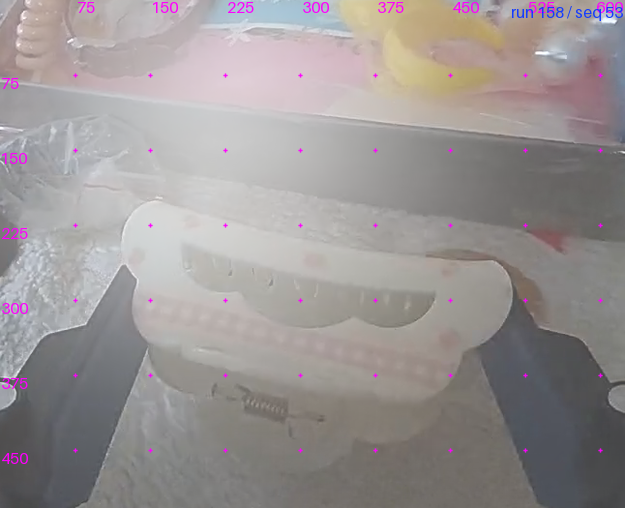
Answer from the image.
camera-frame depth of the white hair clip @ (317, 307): 11 cm.
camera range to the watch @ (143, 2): 21 cm.
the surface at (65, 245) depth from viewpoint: 18 cm.
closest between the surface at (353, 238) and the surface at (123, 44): The surface at (353, 238).
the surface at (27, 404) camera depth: 8 cm.
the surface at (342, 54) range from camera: 20 cm.
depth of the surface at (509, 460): 12 cm.
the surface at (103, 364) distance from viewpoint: 9 cm.
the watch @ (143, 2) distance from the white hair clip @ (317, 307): 16 cm.
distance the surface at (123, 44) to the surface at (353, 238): 11 cm.
